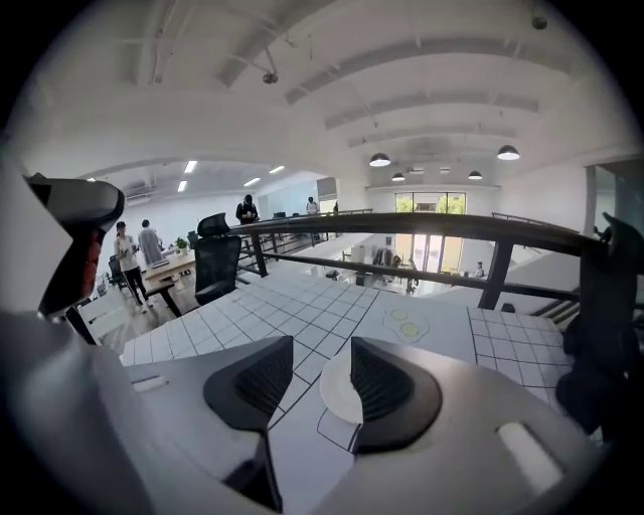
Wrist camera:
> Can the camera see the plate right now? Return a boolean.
True
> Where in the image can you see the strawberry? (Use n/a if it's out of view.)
n/a
